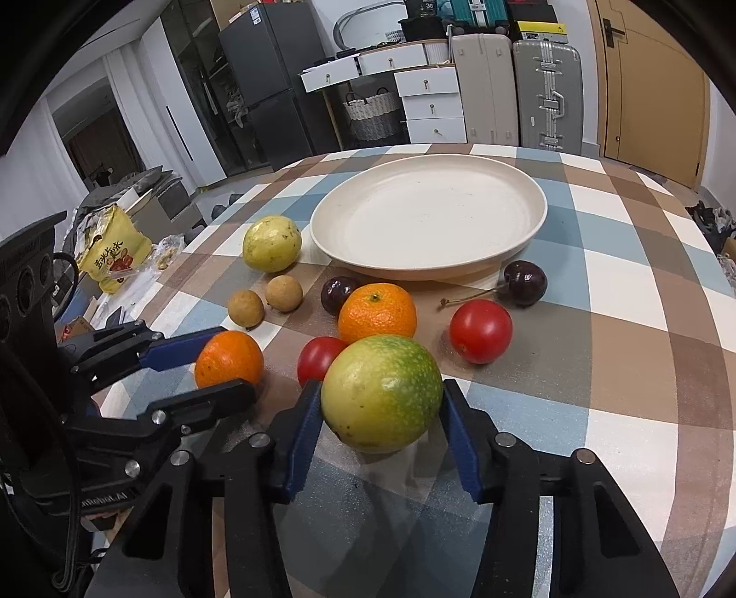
Prompt: Is the yellow-green fruit at pixel (382,389) down or up from the white plate at pixel (433,216), going by the image?
Response: Down

Prompt: At a 30 mm opening, is the yellow-green fruit at pixel (382,389) narrow enough for the gripper fingers?
Response: Nope

Prompt: To reach the white plate at pixel (433,216), which is stationary, would the yellow-green fruit at pixel (382,389) move closer to the camera or farther from the camera?
Response: Farther

